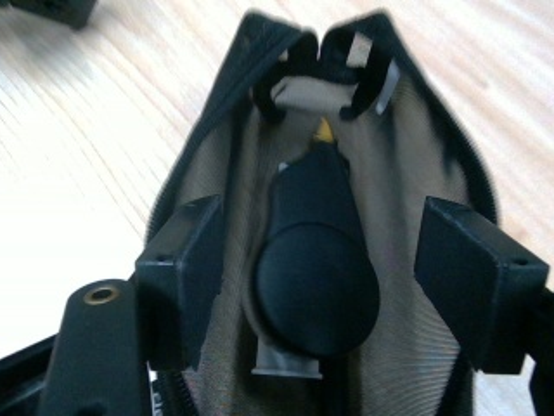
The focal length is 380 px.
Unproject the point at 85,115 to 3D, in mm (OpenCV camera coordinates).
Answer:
(-101, -49, 200)

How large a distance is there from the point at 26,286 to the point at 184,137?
99mm

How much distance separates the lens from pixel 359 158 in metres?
0.195

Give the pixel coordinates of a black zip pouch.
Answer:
[423,156]

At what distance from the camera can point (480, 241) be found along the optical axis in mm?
72

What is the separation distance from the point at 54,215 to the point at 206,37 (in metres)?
0.132

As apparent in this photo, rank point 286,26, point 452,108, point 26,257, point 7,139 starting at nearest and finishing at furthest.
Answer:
1. point 286,26
2. point 26,257
3. point 7,139
4. point 452,108

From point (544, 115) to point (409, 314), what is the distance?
0.151 metres

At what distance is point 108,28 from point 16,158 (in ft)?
0.310

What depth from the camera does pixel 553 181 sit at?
0.200 meters

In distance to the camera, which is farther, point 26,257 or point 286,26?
point 26,257

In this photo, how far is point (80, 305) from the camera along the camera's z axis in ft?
0.205

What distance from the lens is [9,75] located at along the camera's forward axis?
0.207 m

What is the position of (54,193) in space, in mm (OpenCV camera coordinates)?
(-107, -7, 182)

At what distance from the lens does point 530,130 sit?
212 mm

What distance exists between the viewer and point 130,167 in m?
0.189

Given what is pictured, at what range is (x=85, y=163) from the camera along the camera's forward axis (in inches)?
7.42

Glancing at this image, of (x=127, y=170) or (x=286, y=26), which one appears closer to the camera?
(x=286, y=26)
